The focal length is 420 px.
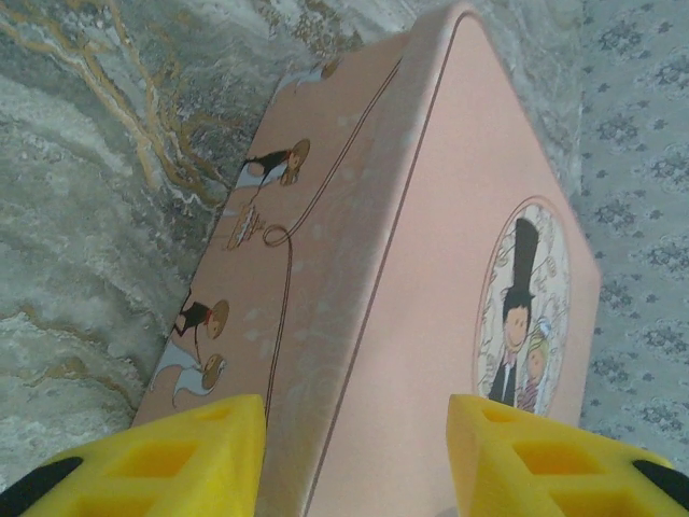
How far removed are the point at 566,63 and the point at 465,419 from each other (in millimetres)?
529

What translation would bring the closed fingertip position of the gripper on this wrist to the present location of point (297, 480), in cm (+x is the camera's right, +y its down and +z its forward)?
(-1.3, 1.4, 0.1)

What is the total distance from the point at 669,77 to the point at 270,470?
66.0 cm

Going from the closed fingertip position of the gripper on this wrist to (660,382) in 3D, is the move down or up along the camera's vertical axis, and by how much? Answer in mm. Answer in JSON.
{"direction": "down", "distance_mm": 139}

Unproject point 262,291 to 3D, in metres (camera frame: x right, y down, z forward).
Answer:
(-0.027, 0.010, 0.129)

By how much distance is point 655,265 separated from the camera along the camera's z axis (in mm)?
569

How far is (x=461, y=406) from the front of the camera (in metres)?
0.08

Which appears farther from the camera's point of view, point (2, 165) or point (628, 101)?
point (628, 101)

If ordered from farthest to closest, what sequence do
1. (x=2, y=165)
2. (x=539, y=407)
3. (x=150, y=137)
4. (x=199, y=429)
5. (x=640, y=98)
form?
(x=640, y=98)
(x=539, y=407)
(x=150, y=137)
(x=2, y=165)
(x=199, y=429)

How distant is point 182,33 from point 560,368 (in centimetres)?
23.6

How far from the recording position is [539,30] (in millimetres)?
413

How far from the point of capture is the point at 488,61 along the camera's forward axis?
5.47 inches

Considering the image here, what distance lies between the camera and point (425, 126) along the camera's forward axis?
11.6cm

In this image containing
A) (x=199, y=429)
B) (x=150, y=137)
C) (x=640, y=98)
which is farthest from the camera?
(x=640, y=98)

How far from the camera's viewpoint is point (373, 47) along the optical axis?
0.14 metres

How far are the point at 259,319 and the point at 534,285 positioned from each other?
0.406ft

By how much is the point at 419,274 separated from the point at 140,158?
0.10 metres

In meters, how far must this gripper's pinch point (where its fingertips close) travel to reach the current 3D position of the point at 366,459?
0.02

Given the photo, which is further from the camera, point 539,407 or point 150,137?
point 539,407

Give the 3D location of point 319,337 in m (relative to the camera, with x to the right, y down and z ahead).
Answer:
(-0.008, 0.020, 0.107)

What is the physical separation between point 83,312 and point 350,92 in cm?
11.2

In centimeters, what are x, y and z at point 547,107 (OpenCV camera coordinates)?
(20.8, -16.0, 44.0)

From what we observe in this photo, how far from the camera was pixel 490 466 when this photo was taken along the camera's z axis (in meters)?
0.07

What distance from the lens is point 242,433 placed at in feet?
0.25

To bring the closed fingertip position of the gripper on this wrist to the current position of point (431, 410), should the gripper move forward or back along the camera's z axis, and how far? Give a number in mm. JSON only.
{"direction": "forward", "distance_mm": 35}

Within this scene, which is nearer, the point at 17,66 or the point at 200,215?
the point at 17,66

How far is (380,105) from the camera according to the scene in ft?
0.42
